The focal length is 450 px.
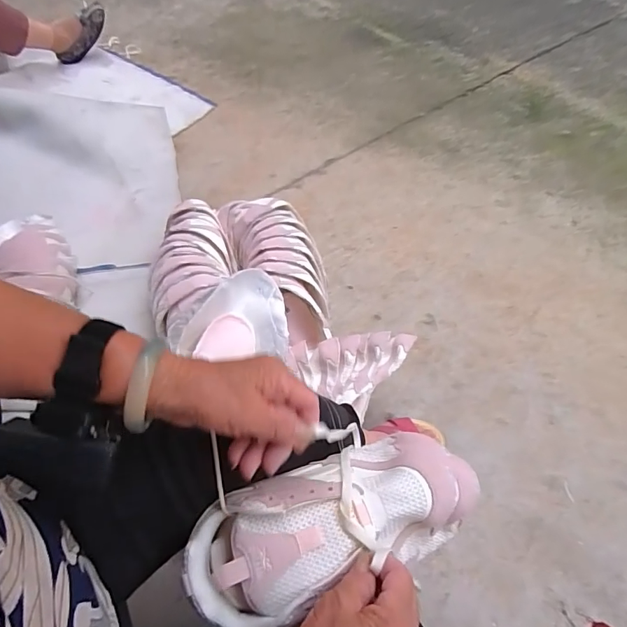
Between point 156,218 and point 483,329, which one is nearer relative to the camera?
point 483,329

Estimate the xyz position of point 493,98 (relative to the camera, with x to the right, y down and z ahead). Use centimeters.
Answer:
(58.0, -69.3, 145.7)

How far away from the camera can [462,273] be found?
1026 mm

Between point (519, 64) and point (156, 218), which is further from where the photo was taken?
point (519, 64)

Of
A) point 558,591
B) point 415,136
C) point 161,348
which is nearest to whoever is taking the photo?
point 161,348

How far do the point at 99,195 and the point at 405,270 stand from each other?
794 mm

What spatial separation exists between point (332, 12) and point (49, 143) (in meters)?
1.18

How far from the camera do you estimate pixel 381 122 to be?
135.0 centimetres

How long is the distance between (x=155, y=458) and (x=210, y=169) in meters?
0.98

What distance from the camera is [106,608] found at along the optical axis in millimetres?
316

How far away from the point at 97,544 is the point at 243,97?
4.550 feet

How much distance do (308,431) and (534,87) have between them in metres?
1.62

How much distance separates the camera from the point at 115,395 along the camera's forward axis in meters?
0.29

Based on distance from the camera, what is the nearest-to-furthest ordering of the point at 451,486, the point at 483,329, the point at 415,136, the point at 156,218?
the point at 451,486
the point at 483,329
the point at 156,218
the point at 415,136

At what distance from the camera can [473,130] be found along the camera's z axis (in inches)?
53.57

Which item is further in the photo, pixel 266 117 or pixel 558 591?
pixel 266 117

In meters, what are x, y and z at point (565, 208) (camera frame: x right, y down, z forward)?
(0.654, -0.272, 1.173)

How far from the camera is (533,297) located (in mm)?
1010

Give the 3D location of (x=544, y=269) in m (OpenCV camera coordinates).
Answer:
(0.543, -0.104, 1.060)

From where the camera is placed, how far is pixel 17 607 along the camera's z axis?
0.831ft

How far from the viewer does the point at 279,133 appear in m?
1.31

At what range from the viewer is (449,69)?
1.56 metres

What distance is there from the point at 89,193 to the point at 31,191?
0.16 metres
